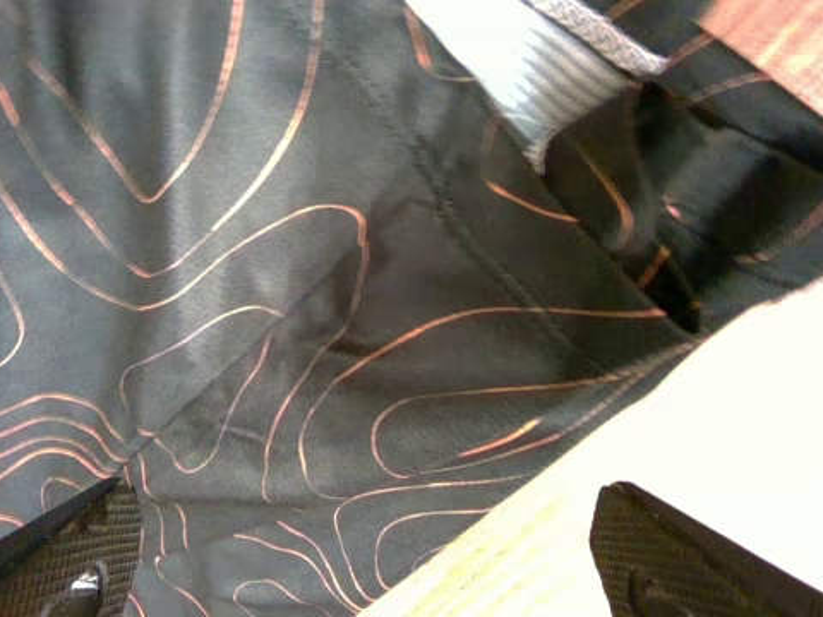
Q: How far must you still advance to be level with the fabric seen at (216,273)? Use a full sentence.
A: The approach-axis offset between the TCP and the fabric seen at (216,273) is 7.2 cm.
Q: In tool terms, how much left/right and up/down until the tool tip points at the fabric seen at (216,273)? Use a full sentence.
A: Getting the TCP in line with the fabric seen at (216,273) takes 4.2 cm left and 1.5 cm up.
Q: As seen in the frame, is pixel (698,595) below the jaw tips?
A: Yes.
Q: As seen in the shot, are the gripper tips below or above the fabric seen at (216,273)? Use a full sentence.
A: In the shot, the gripper tips are below the fabric seen at (216,273).
